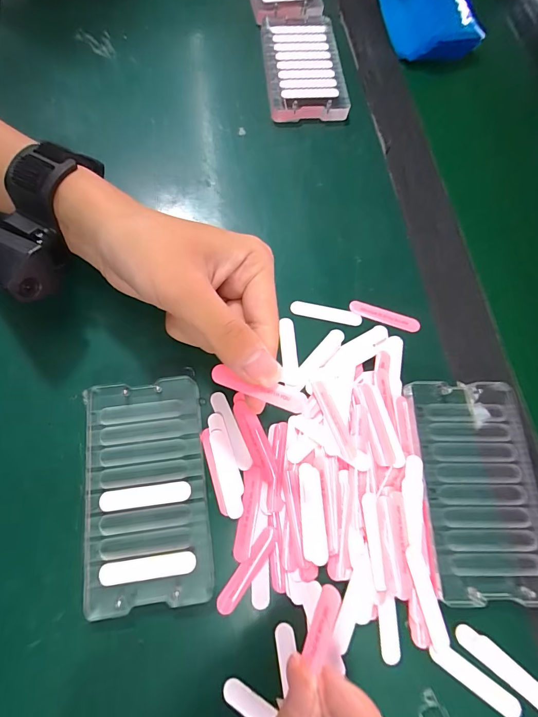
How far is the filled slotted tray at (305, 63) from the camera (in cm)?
33.4
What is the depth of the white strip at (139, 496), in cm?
20.4
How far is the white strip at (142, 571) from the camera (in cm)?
19.3
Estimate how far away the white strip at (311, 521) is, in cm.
21.1
